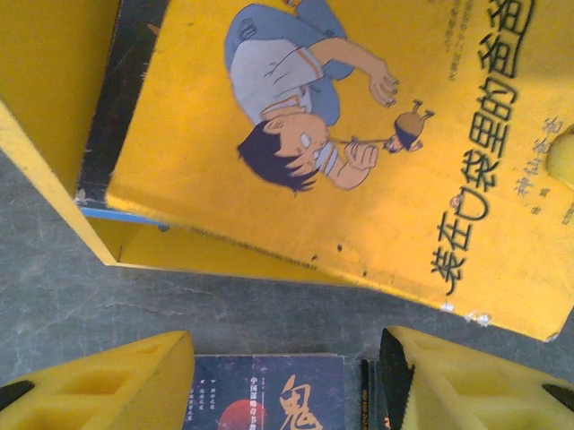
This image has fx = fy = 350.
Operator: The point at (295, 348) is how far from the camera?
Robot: 31.8 centimetres
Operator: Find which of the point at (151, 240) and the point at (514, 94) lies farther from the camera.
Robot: the point at (151, 240)
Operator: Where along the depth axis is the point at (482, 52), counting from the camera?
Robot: 14.6 centimetres
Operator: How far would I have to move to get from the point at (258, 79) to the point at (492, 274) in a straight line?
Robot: 12.8 centimetres
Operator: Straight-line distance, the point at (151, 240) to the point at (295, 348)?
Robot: 15.9 centimetres
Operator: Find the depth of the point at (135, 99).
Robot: 15.9 centimetres
